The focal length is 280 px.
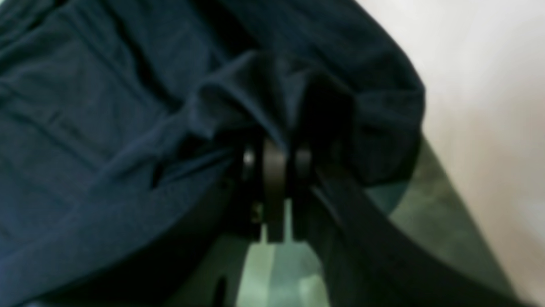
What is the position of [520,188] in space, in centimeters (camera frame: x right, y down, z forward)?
(9.7, 1.4, 10.3)

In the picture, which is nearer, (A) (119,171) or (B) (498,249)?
(B) (498,249)

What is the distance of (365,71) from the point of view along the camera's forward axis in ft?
0.421

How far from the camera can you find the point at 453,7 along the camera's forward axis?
12.3cm

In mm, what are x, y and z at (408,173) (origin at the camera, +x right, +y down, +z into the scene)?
(59, 9, 117)

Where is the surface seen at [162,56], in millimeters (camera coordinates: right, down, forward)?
(-71, -62, 184)

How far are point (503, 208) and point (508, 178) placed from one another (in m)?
0.012

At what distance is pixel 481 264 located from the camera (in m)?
0.105

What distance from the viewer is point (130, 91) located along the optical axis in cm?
18.8

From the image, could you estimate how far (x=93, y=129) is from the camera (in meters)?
0.195

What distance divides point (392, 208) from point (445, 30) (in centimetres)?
8.4

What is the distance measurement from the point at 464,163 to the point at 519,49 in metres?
0.052

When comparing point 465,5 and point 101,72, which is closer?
point 465,5

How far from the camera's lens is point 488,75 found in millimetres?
114

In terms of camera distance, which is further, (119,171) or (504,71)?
(119,171)

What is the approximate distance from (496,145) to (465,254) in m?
0.046

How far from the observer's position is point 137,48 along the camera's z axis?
0.192 m

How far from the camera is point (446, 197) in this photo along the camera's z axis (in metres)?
0.113

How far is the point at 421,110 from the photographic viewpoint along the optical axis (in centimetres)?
11.9

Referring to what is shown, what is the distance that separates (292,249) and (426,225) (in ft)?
0.201
